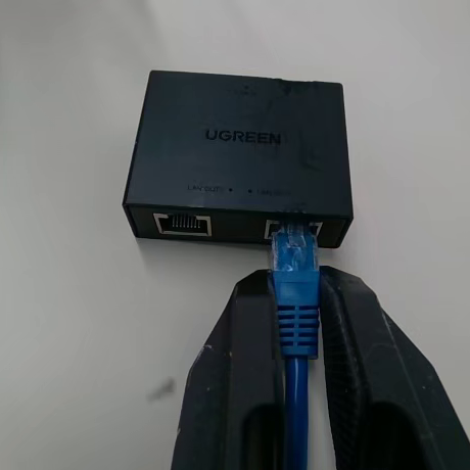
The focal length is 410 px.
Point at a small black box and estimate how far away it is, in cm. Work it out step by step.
Pixel: (241, 155)
Edges: (133, 153), (348, 164)
Span in pixels = √((348 - 133)² + (164 - 153)²) = 215 px
Real span ≈ 5.4 cm
Depth = focal length × real span / span in pixels = 410 × 5.4 / 215 = 10.3 cm
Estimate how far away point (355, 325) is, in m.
0.07
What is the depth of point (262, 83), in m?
0.11
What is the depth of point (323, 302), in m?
0.09
